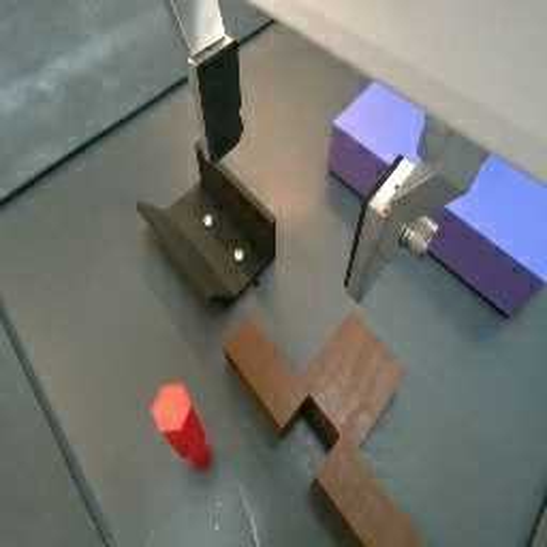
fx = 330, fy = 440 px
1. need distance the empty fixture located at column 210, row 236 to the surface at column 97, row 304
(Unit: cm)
12.6 cm
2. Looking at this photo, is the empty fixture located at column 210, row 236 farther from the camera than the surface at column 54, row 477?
yes
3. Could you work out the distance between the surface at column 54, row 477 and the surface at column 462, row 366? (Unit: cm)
35.4 cm
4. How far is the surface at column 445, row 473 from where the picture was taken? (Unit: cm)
26.9 cm
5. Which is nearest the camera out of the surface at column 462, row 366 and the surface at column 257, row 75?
the surface at column 462, row 366
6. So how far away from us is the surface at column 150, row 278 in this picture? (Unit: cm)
34.8 cm
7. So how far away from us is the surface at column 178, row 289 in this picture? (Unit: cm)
34.2 cm
